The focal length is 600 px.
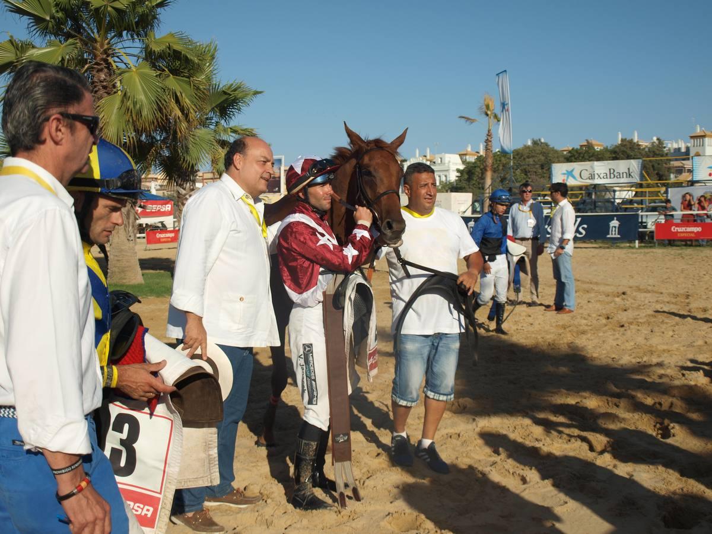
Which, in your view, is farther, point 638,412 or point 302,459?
point 638,412

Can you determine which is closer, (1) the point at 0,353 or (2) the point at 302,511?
(1) the point at 0,353

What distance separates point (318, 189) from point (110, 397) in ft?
6.34

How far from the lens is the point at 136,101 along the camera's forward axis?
38.0 ft

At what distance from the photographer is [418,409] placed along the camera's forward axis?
18.8 feet

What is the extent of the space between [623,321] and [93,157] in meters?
8.75

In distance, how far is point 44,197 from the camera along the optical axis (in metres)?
1.55

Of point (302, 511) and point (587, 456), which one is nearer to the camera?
point (302, 511)

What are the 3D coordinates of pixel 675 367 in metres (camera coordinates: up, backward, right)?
(-1.12, -6.70, 3.55)

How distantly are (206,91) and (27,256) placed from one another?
1295cm

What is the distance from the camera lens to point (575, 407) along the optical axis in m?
5.61

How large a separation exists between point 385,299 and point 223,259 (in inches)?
330

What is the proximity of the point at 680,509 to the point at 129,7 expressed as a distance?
13027 millimetres

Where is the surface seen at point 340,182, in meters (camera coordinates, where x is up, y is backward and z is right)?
(0.57, -4.04, -0.10)

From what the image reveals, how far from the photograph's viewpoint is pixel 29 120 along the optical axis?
5.34ft

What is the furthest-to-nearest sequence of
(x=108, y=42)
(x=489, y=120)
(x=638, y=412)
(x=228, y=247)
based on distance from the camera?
(x=489, y=120)
(x=108, y=42)
(x=638, y=412)
(x=228, y=247)

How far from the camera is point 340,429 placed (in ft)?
11.9

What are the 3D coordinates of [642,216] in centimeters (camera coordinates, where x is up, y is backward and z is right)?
(188, -2261, 1075)

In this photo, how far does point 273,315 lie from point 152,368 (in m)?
1.57

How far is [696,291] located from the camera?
11594 mm

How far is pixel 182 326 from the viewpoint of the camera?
11.2 ft

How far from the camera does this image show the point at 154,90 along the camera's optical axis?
1180cm

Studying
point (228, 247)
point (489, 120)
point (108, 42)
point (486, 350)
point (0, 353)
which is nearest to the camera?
point (0, 353)
